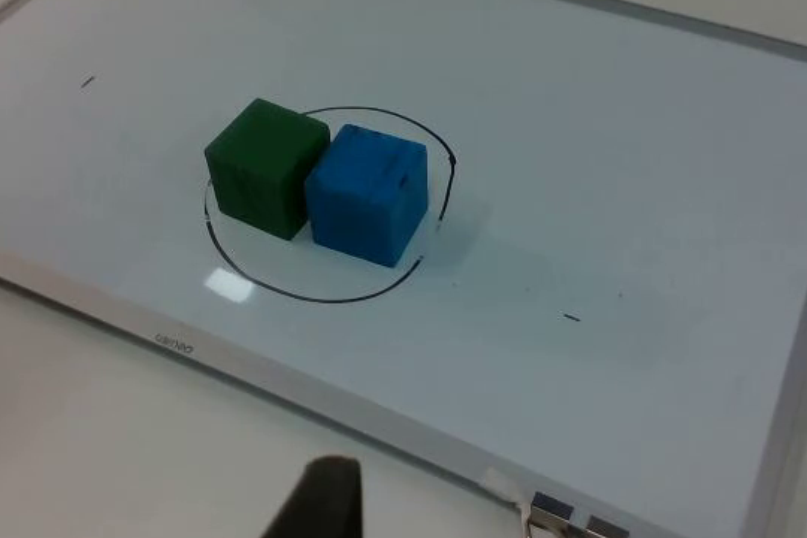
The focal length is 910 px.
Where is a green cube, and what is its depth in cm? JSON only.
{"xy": [260, 160], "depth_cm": 47.6}
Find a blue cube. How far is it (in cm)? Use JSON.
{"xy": [366, 189], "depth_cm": 46.0}
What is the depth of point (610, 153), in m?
0.549
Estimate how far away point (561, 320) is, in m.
0.468
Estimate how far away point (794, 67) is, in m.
0.597
